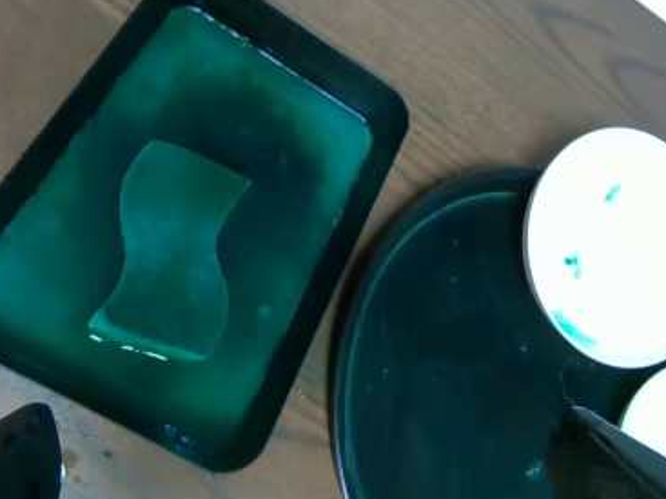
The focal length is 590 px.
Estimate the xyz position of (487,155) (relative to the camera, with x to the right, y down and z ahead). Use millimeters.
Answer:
(122, -76, 474)

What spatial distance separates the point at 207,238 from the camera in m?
0.359

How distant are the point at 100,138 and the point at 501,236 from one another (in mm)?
295

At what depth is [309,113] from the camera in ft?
1.357

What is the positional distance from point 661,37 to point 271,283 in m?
0.496

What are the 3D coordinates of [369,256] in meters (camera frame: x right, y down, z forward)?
(0.024, 0.005, 0.405)

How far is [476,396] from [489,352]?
0.108 feet

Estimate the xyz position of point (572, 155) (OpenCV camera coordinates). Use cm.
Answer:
(18.4, -7.3, 45.8)

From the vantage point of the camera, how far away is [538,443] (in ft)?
1.406

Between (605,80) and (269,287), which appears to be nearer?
(269,287)

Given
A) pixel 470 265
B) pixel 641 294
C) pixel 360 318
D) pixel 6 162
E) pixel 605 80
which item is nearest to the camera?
pixel 6 162

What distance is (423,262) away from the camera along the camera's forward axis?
0.422 m

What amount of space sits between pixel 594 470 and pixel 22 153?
34.0 cm

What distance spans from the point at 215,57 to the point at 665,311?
0.398 metres

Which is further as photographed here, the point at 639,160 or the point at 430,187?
the point at 639,160

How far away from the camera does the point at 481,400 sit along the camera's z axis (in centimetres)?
41.7

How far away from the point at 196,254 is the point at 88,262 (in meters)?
0.062

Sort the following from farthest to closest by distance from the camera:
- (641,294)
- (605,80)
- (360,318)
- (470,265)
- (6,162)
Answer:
1. (605,80)
2. (641,294)
3. (470,265)
4. (360,318)
5. (6,162)

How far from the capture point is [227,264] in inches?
14.36

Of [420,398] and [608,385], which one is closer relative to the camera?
[420,398]

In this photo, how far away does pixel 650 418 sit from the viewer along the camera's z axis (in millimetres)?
466

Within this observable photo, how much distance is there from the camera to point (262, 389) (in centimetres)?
35.7

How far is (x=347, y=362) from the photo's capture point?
1.235 feet
